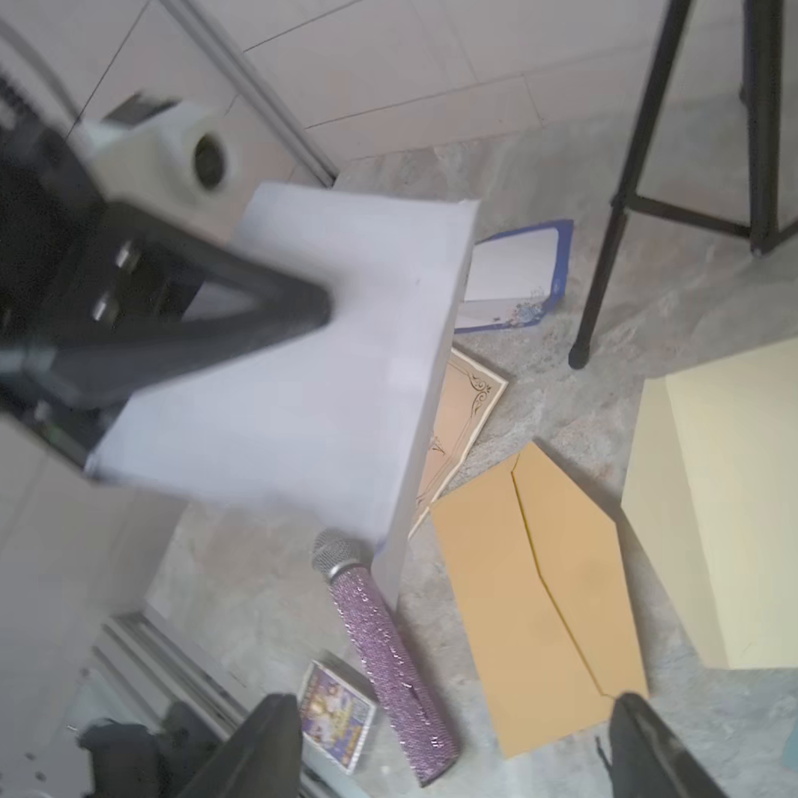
Question: To keep clear of the brown envelope located at (x=527, y=536), should the operator jog the gripper to the right or left, as seen in the camera image?
Answer: left

Question: If something struck the brown envelope located at (x=527, y=536) on its left as seen in the photo, would the brown envelope located at (x=527, y=536) move toward the edge or the middle of the frame?
Answer: the edge

Question: Is nudging the microphone located at (x=342, y=554) to the right in the camera frame the way to close the gap between it and the gripper?
Answer: yes

Question: A scan reads the image's pixels row by row starting from the bottom. Which does it reach first, the small card located at (x=337, y=710) or the microphone located at (x=342, y=554)?
Answer: the small card

